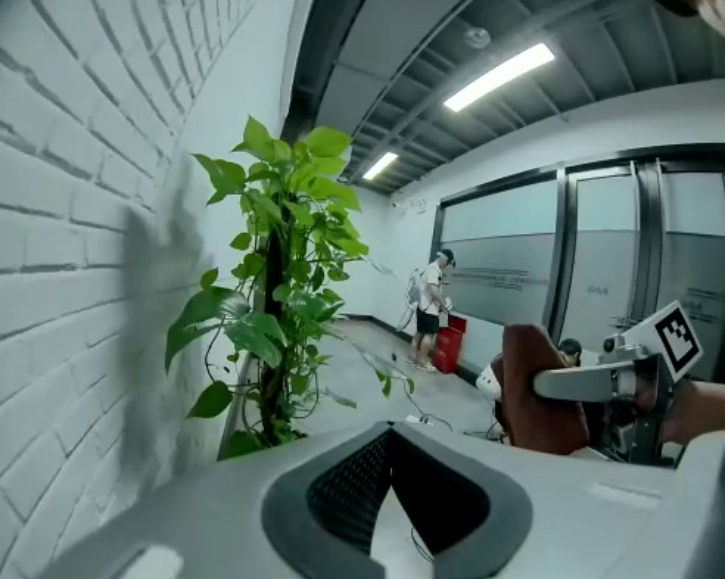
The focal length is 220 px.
- depth to the spot at <501, 146> (m): 2.51
- sensor-to-spot at <585, 327> distance (m): 1.47
- measured depth of the spot at <246, 243> (m): 0.84
- Euclidean distance the spot at <501, 146> to the spot at <451, 273> (m): 2.01
- the spot at <286, 153> depth (from camera) (m): 0.68
- the spot at <541, 273> depth estimate (m): 1.95
- range to the spot at <310, 179> (m): 0.84
- distance the spot at <246, 243> to the spot at <286, 153> (m): 0.37
